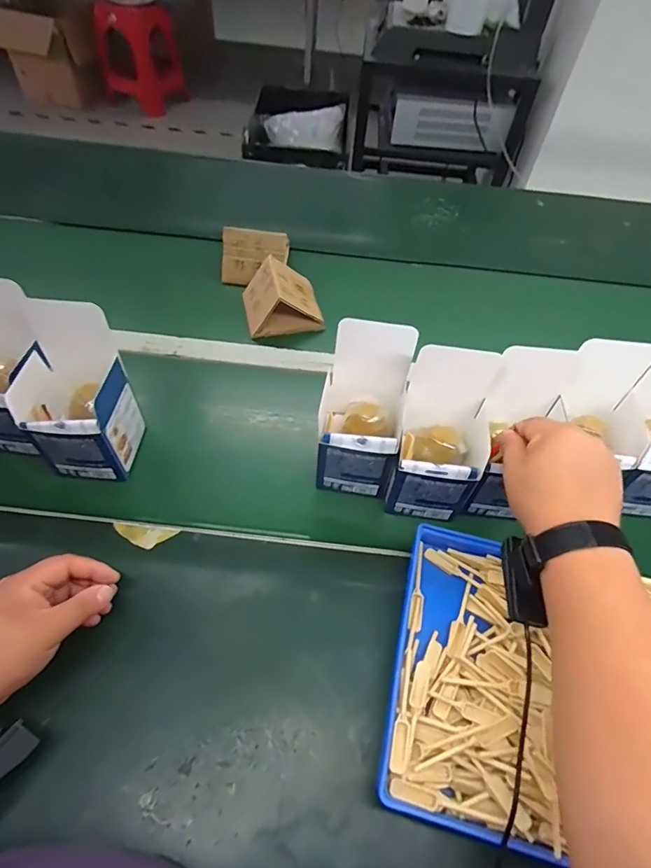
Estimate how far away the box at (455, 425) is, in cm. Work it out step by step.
Edges: (460, 348), (428, 519)
Physical size ≈ 18.3 cm
Size in the image = √((460 - 428)² + (519 - 348)²) = 174 px
Focal length ≈ 460 px
Depth = focal length × physical size / size in the image = 460 × 18.3 / 174 = 48.4 cm
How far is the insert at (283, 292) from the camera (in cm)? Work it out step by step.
Edges: (271, 255), (271, 337)
Physical size ≈ 12.4 cm
Size in the image = 337 - 255 = 82 px
Depth = focal length × physical size / size in the image = 460 × 12.4 / 82 = 69.6 cm
